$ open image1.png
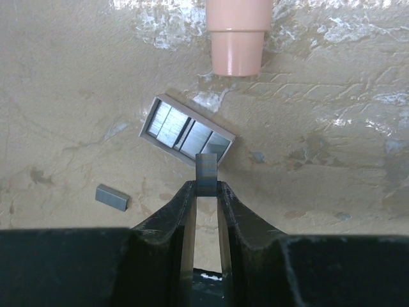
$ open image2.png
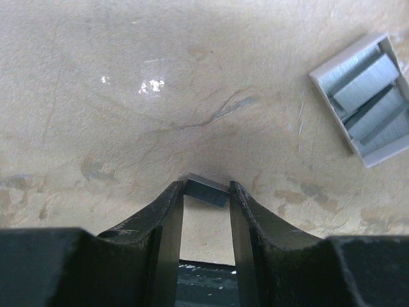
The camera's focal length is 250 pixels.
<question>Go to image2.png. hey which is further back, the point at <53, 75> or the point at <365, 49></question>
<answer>the point at <53, 75></answer>
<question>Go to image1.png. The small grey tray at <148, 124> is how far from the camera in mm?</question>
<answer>I'd say 164 mm.</answer>
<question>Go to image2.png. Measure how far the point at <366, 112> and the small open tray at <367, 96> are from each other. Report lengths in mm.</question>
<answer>Looks like 7 mm.</answer>
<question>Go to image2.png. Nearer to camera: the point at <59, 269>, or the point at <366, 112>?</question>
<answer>Closer: the point at <59, 269></answer>
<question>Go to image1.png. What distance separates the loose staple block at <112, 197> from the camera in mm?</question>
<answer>Approximately 197 mm.</answer>
